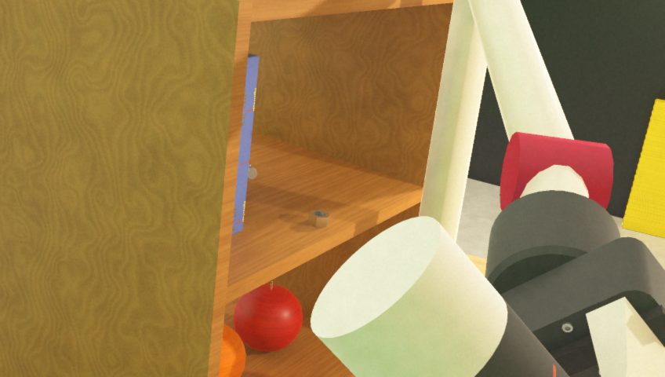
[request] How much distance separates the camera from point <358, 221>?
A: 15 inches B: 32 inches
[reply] B: 32 inches
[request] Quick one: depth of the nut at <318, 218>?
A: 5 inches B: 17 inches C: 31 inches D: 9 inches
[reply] C: 31 inches
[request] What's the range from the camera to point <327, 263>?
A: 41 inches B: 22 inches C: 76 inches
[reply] A: 41 inches
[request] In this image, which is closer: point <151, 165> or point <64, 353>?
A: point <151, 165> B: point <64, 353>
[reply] A: point <151, 165>
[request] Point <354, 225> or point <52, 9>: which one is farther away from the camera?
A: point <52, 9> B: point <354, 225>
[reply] B: point <354, 225>
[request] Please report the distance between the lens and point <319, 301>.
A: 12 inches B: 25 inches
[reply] A: 12 inches
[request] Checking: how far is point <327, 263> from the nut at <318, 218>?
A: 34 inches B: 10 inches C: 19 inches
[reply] B: 10 inches
